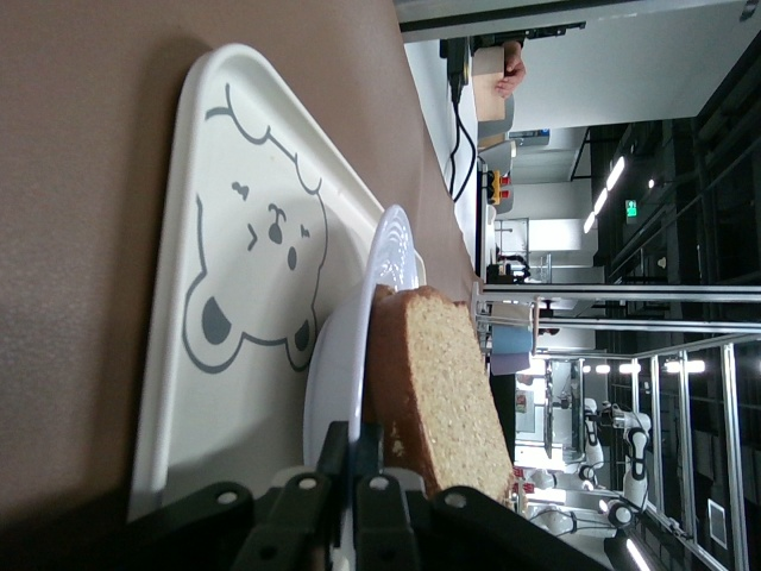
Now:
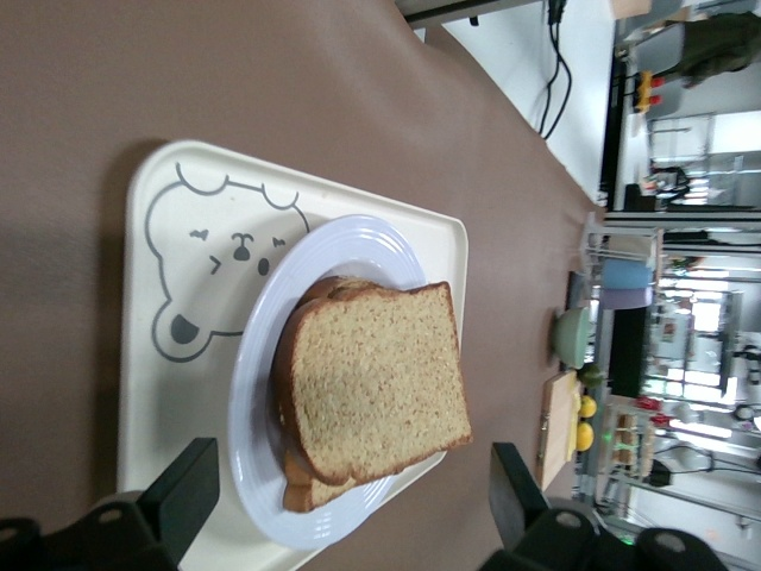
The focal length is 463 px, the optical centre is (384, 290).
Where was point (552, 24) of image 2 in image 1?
[455, 101]
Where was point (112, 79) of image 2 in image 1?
out of view
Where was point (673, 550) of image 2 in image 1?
on the gripper
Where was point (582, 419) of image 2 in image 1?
hidden
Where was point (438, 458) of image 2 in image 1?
hidden
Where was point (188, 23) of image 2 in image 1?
out of view
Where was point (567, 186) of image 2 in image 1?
[464, 253]
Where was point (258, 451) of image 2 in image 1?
hidden
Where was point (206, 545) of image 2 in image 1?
out of view
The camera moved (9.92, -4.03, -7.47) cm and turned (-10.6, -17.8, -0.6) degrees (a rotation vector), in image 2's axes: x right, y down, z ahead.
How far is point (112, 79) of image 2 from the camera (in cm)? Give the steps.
In image 1: out of view, so can't triangulate
Depth by eye ≈ 20.0 cm
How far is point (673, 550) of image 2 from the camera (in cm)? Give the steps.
In image 1: it moves with the camera, so can't triangulate
Depth by eye ≈ 9.4 cm
